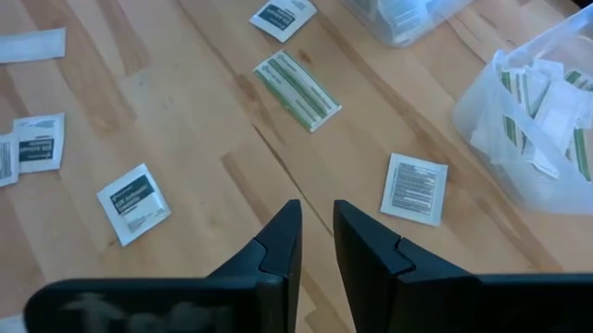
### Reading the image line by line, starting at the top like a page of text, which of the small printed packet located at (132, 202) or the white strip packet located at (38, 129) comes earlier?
The white strip packet

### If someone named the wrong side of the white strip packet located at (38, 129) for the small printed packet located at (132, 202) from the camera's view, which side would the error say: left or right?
Left

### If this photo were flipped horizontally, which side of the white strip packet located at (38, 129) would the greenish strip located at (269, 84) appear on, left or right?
Left

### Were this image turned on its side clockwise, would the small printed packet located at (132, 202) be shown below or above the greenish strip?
Above

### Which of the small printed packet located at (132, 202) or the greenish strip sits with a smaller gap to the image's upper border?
The greenish strip

